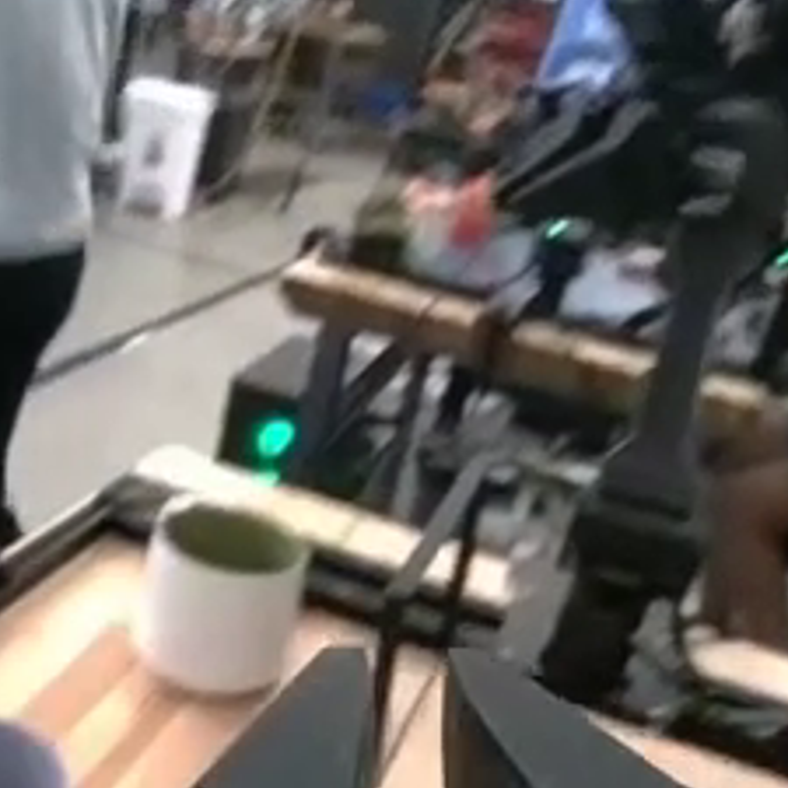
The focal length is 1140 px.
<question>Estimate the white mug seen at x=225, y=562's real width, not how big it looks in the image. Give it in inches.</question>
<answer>3.7 in.</answer>
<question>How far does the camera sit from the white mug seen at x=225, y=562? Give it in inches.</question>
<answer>28.6 in.</answer>
